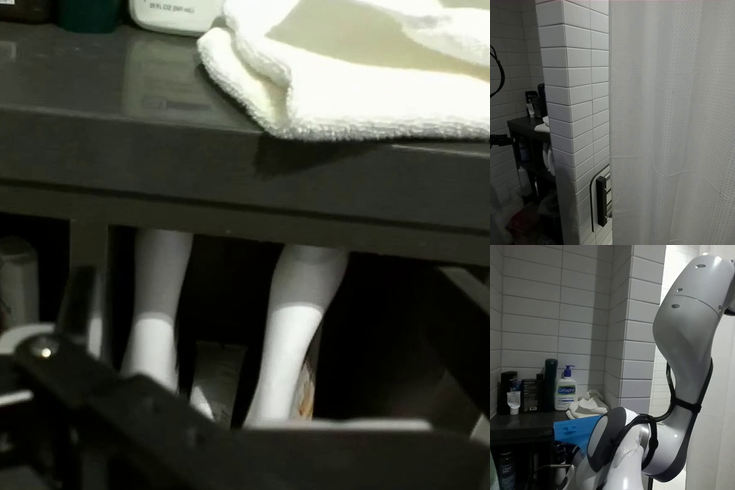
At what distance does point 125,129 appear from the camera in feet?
0.867

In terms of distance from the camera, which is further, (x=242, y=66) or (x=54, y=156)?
(x=242, y=66)

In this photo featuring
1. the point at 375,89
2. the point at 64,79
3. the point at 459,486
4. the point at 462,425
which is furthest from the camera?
the point at 462,425

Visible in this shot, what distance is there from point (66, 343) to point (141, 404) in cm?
3.0

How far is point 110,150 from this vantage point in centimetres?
27.0

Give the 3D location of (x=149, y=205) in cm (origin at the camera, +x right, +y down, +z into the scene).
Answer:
(-4.6, -1.9, 28.9)

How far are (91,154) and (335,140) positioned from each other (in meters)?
0.108

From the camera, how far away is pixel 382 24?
0.283 meters

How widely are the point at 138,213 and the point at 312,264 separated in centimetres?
11.7

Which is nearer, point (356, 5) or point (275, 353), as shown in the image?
point (356, 5)

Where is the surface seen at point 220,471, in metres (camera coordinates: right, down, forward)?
(-0.003, 0.028, 0.078)

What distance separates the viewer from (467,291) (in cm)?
15.2

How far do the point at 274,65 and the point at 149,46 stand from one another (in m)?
0.118

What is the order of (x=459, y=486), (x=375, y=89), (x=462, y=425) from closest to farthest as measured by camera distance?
(x=459, y=486), (x=375, y=89), (x=462, y=425)

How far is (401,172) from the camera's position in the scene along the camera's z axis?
0.928 feet

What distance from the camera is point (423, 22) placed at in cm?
26.8

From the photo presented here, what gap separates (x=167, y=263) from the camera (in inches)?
15.07

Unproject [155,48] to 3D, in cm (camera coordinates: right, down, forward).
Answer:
(-5.3, -11.7, 35.7)

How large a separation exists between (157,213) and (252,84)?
0.075m

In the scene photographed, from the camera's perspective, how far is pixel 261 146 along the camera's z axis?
0.272m

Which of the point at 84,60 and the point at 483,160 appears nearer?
the point at 483,160

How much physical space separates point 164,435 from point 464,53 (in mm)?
245

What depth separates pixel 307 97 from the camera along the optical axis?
0.251 metres
